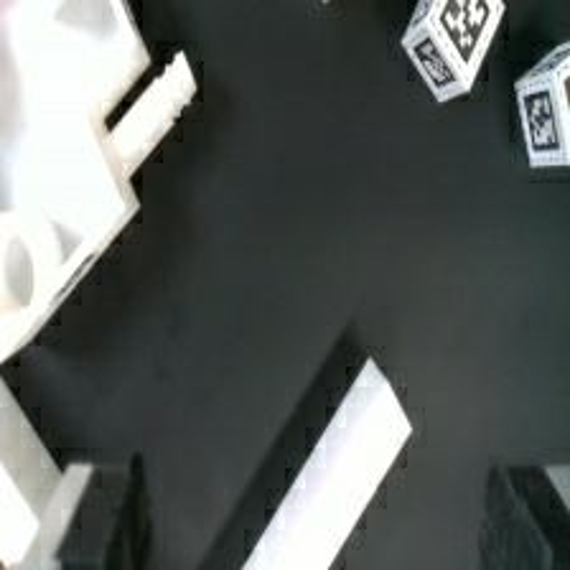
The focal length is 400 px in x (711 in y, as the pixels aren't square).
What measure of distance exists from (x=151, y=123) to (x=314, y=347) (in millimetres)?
112

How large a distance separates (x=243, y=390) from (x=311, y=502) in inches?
2.06

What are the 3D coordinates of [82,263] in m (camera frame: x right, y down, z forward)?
(-0.099, -0.005, 0.193)

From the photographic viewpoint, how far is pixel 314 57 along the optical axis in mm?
224

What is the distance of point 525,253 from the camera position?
0.820 ft

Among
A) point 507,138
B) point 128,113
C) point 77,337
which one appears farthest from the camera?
point 507,138

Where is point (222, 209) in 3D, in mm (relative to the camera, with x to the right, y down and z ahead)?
(-37, -22, 223)

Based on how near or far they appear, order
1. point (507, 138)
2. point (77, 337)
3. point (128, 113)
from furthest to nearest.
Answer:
point (507, 138), point (77, 337), point (128, 113)

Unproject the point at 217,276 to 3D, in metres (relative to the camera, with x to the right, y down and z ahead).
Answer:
(-0.040, -0.001, 0.225)

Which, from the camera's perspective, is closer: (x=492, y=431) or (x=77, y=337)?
(x=77, y=337)

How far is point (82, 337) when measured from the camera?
219mm

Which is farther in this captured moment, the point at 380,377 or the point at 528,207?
the point at 528,207

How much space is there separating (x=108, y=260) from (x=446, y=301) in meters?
0.20

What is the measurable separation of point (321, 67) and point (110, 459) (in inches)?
6.72

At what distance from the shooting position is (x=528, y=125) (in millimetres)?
239

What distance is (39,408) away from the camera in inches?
8.60

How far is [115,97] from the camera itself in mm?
207

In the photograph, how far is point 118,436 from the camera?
22.6cm

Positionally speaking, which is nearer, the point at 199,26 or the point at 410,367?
the point at 199,26

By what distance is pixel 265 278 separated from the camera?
0.23m

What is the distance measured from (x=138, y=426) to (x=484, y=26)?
0.22 m

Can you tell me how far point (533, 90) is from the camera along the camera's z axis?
0.750 feet

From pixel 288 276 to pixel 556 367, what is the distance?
17.7 centimetres
